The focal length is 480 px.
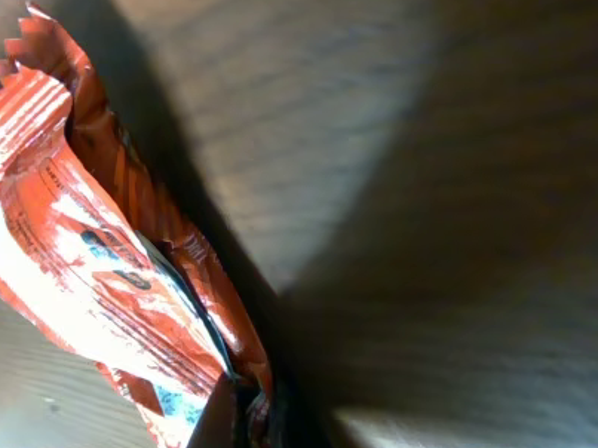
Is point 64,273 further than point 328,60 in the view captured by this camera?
Yes

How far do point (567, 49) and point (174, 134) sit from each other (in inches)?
2.13

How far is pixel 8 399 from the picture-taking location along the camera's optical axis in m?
0.219

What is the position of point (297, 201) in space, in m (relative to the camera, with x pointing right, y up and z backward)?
(0.000, 0.003, -0.071)

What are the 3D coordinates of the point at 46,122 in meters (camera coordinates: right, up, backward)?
(-0.041, 0.017, -0.074)

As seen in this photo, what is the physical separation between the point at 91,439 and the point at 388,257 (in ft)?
0.558

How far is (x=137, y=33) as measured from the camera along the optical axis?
7.1 centimetres

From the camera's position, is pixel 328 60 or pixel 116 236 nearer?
pixel 328 60

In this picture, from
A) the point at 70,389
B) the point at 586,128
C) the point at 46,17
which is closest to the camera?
the point at 586,128

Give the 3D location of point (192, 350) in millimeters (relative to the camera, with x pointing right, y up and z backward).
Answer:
(-20, -24, -88)

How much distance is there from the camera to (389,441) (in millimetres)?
87

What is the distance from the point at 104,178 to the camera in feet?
0.250

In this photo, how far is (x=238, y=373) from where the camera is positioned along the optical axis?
8.4 centimetres

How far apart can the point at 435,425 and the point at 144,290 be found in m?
0.054

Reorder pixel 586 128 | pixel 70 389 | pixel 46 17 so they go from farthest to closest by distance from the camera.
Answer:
pixel 70 389 → pixel 46 17 → pixel 586 128

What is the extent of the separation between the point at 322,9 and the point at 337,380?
0.199 ft

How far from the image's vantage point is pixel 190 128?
7.5 cm

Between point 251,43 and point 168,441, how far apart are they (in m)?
0.086

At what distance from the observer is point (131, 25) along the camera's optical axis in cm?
7.0

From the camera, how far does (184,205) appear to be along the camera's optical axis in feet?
0.276

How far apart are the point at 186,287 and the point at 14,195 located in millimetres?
37

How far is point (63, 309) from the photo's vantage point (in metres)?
0.093
